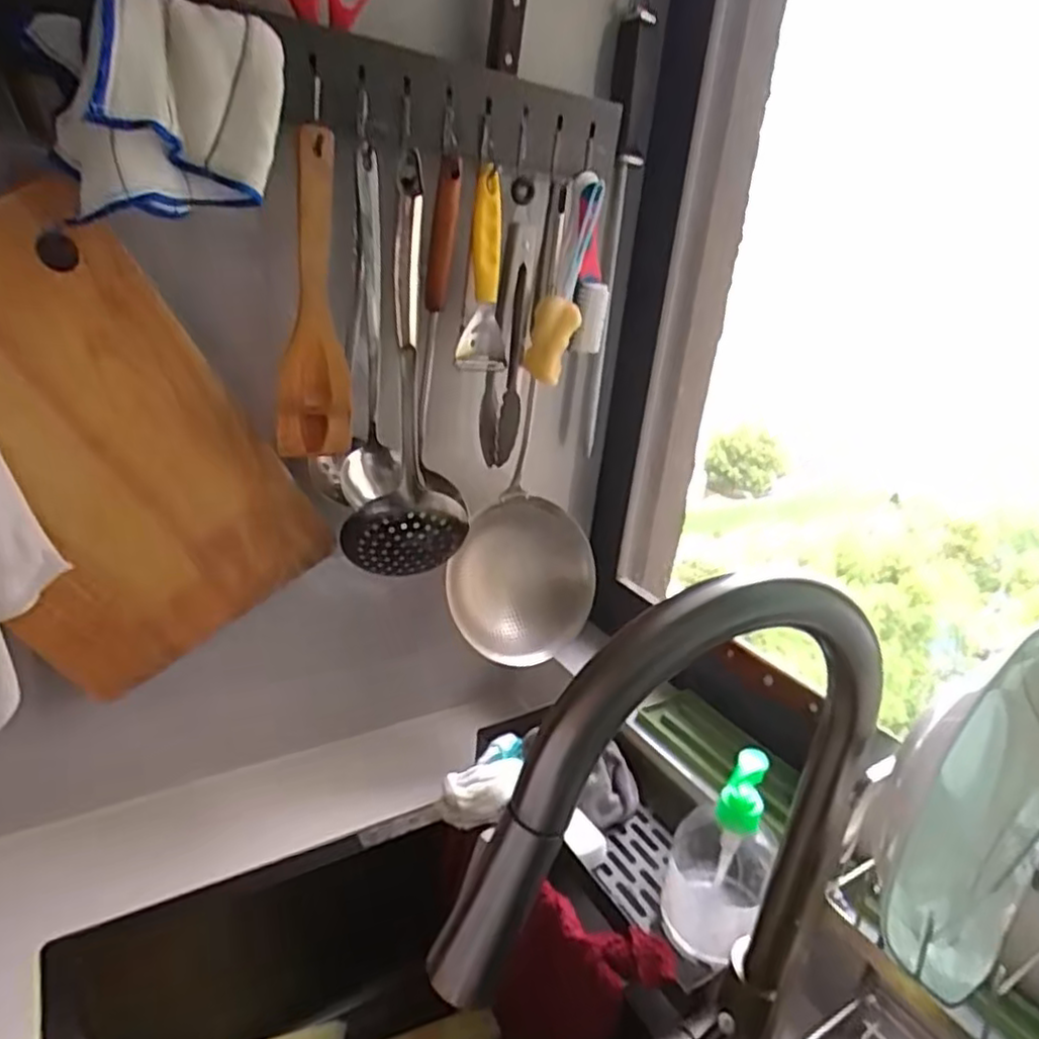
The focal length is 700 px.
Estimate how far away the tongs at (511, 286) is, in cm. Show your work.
Opposite edges: (517, 173), (495, 468)
Physical size ≈ 27.7 cm
Size in pixels = √((517 - 495)² + (468 - 173)²) = 296 px
Depth = focal length · physical size / size in pixels = 700 · 27.7 / 296 = 65.5 cm
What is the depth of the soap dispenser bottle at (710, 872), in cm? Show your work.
Opposite edges: (754, 748), (690, 959)
Physical size ≈ 16.5 cm
Size in pixels = √((754 - 690)² + (959 - 748)²) = 220 px
Depth = focal length · physical size / size in pixels = 700 · 16.5 / 220 = 52.5 cm
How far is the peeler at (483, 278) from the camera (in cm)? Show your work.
Opposite edges: (482, 165), (482, 371)
Physical size ≈ 17.7 cm
Size in pixels = 371 - 165 = 206 px
Depth = focal length · physical size / size in pixels = 700 · 17.7 / 206 = 60.1 cm
